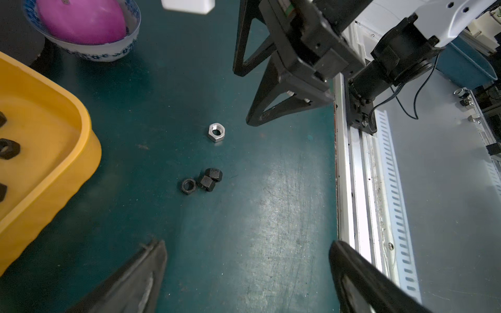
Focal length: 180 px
**To open up space between the gripper and the storage box seen at (81, 116), which way should the gripper move sideways?
a: right b: left**
a

**Which way do we move the bowl seen at (129, 41) to line it up with the gripper, right or left in the photo?
a: right b: left**
a

**To widen the gap from the pink ball seen at (81, 21), which vertical direction should the gripper move in the picture?
a: up b: down**
b

